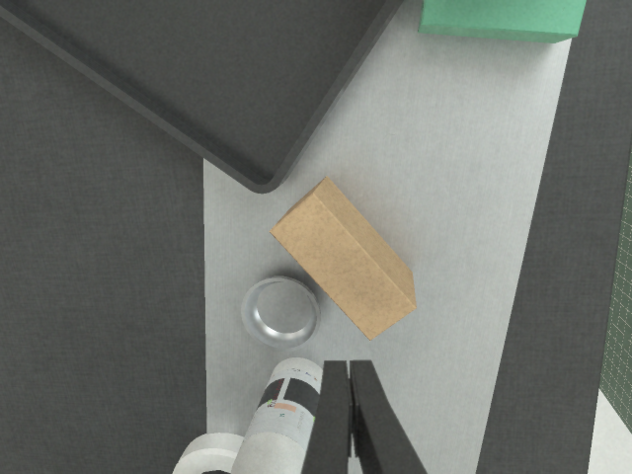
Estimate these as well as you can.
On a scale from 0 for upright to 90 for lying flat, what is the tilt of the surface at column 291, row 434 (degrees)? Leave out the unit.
0
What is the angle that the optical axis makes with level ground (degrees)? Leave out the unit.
70
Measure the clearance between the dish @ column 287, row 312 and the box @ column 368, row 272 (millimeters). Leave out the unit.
25
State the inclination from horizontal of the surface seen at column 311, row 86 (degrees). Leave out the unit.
0
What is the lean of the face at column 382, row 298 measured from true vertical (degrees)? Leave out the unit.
90
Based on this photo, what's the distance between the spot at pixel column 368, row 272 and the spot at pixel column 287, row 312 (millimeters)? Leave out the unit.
95
